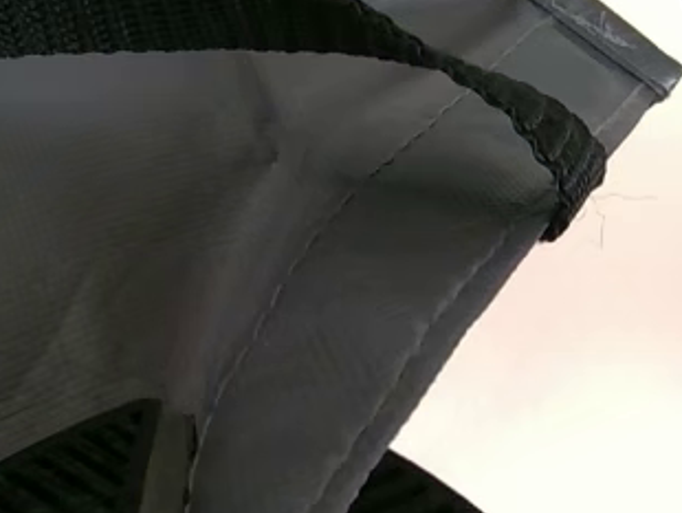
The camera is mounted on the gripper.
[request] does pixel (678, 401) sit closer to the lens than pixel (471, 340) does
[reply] no
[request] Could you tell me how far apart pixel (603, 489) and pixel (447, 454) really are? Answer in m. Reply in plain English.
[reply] The distance is about 0.091m.
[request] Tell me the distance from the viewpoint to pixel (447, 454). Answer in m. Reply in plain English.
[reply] Looks like 0.365m.
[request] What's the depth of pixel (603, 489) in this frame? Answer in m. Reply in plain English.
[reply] Depth: 0.404m.
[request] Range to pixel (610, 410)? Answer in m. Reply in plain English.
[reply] Approximately 0.419m.
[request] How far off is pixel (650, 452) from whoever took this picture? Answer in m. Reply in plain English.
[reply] 0.427m from the camera.
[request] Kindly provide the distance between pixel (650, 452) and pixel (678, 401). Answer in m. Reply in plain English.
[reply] Close to 0.035m.
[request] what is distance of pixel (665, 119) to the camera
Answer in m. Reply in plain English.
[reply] Looks like 0.494m.
